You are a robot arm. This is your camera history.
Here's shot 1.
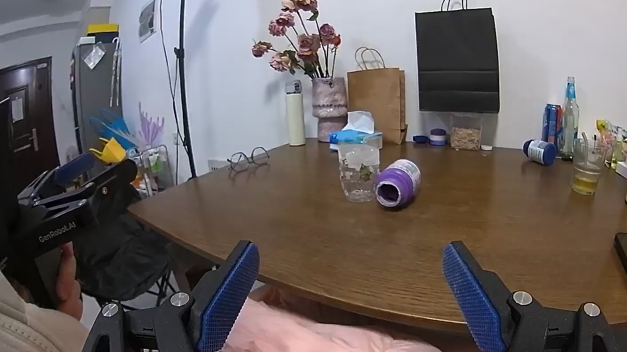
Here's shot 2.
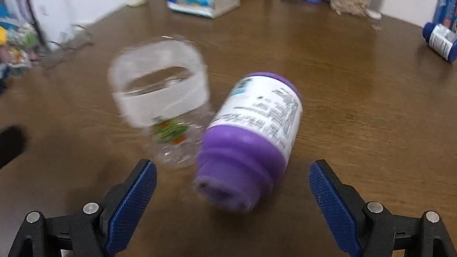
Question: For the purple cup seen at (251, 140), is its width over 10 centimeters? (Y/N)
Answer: N

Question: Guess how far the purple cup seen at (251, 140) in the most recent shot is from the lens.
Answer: 13.8 centimeters

